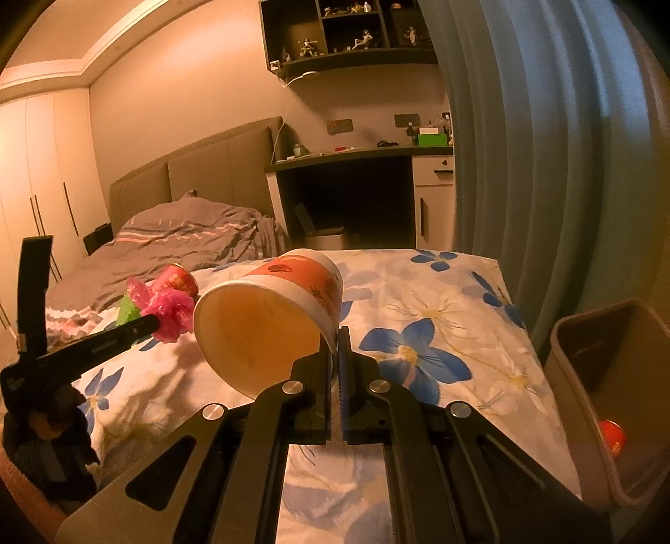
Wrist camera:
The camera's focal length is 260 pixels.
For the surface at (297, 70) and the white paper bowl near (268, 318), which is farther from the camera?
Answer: surface at (297, 70)
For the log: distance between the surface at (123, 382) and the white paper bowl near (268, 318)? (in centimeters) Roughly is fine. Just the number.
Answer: 24
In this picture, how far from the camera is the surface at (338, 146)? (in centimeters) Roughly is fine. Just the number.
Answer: 162
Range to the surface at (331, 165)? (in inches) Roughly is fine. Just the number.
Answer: 57
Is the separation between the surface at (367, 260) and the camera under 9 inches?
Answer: no
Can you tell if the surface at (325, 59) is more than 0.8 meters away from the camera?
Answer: yes
